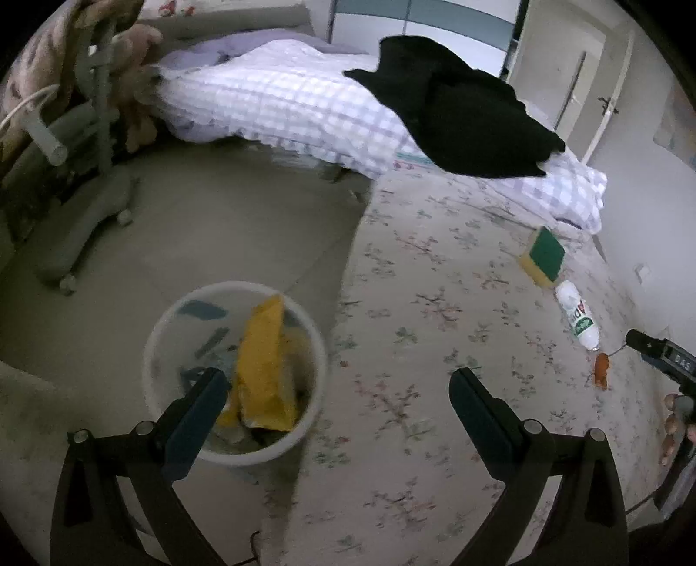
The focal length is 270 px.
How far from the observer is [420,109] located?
38.4 centimetres

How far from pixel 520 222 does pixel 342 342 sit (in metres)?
0.350

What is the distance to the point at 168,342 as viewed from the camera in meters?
0.228

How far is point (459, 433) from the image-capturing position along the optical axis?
0.188m

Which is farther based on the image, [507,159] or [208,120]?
[208,120]

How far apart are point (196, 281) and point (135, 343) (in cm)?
21.9

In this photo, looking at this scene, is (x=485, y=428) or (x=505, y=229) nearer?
(x=485, y=428)

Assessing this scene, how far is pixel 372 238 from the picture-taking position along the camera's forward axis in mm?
313

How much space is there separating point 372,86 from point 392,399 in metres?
0.571

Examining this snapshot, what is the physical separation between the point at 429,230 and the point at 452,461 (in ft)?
0.887

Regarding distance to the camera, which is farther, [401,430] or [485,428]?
[401,430]

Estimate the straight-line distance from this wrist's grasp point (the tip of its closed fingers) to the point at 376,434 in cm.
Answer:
9.7

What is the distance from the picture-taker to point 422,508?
0.491 feet

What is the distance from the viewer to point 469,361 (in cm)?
22.8

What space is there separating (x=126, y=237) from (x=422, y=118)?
87.3 centimetres

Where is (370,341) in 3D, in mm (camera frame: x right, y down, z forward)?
(27, 42, 235)

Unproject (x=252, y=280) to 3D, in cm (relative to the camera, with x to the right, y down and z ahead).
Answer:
(-21.1, -3.1, 61.5)

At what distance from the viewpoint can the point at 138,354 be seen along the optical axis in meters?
0.466

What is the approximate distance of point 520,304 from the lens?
0.277 meters

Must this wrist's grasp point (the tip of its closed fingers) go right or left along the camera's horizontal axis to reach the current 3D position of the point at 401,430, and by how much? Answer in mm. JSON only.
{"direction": "right", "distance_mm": 48}

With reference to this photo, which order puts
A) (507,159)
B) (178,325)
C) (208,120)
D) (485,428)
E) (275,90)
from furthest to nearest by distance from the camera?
1. (208,120)
2. (275,90)
3. (507,159)
4. (178,325)
5. (485,428)

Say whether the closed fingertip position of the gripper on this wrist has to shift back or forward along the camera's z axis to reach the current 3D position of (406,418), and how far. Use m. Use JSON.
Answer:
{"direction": "forward", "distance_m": 0.064}

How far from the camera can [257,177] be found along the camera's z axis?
85.1 centimetres

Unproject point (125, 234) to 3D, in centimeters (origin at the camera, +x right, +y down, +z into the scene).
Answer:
(-69.4, -19.1, 64.3)

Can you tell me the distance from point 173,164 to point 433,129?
1.035 metres

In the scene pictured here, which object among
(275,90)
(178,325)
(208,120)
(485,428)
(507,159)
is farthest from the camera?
(208,120)

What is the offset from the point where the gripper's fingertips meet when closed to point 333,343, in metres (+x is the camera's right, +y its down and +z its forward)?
(-0.006, 0.010, 0.108)
